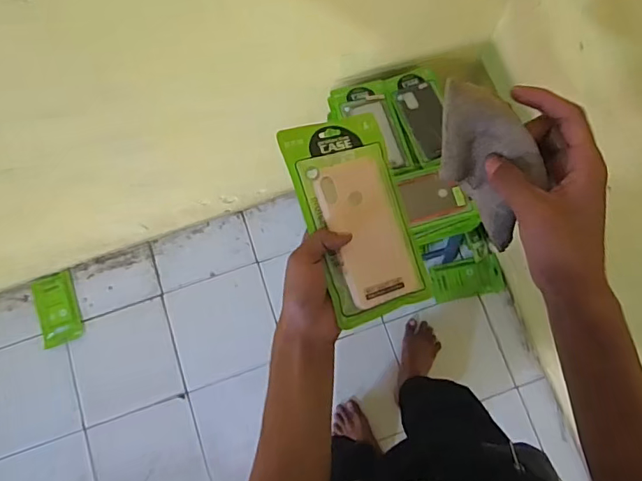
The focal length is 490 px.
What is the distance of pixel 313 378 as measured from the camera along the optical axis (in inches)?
18.95

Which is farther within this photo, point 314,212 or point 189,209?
point 189,209

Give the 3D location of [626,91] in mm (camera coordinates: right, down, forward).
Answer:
(455, -223, 693)

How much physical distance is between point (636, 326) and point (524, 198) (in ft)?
2.081

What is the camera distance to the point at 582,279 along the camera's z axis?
34.1 cm

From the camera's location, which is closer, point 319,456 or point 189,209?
point 319,456

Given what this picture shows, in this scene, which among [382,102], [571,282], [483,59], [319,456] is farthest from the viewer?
[483,59]

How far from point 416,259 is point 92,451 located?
4.523 ft

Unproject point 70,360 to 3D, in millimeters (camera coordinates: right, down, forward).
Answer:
(-742, 354, 1543)

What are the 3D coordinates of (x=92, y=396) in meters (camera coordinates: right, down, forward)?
(-0.669, 0.456, 1.529)

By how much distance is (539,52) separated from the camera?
2.884ft

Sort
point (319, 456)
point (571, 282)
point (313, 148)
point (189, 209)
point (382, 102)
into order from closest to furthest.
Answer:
point (571, 282), point (319, 456), point (313, 148), point (382, 102), point (189, 209)

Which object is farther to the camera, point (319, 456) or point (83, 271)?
point (83, 271)

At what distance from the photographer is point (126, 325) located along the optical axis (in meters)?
1.550

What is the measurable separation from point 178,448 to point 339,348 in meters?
0.553

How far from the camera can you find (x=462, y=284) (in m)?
1.511

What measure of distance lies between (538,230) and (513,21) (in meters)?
0.742

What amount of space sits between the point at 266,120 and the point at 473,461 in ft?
2.876

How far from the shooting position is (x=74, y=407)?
4.987 ft

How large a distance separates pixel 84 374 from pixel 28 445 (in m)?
0.260

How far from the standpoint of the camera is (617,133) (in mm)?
744

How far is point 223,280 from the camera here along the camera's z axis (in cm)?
158.0

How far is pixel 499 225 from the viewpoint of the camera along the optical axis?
38.1 centimetres
